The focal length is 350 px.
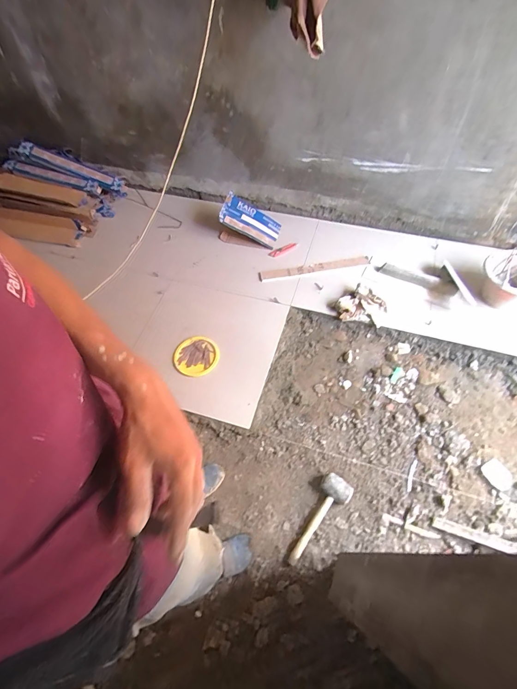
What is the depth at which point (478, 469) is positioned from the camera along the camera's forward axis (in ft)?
4.247

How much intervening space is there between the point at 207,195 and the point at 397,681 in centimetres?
228.5

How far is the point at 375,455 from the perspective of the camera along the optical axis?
1.301m

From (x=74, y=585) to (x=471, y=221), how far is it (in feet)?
6.878

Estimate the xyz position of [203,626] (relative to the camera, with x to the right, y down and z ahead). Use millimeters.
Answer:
(-166, 852, 1050)

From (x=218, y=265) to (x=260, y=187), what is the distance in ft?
1.675

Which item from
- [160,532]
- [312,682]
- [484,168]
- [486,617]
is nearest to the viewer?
[486,617]

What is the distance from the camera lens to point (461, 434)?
1.355 metres

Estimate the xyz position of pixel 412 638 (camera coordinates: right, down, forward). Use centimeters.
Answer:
(16.1, 30.8, 36.3)

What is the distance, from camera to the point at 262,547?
114.8 cm

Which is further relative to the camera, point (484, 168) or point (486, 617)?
point (484, 168)

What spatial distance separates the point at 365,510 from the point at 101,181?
85.55 inches

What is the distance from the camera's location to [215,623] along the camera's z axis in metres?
1.052

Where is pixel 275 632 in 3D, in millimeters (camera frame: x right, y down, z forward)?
(50, 857, 1032)

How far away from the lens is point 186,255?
1888 mm

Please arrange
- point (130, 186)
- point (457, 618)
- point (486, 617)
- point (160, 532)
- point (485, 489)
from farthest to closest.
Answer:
point (130, 186) → point (485, 489) → point (160, 532) → point (457, 618) → point (486, 617)

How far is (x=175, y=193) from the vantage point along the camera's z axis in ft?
7.156

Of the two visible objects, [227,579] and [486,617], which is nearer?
[486,617]

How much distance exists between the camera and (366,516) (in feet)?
3.920

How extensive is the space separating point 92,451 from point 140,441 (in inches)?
1.81

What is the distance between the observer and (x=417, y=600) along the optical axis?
0.384m

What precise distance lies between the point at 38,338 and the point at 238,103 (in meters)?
1.748

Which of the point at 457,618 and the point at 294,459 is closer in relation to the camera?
the point at 457,618
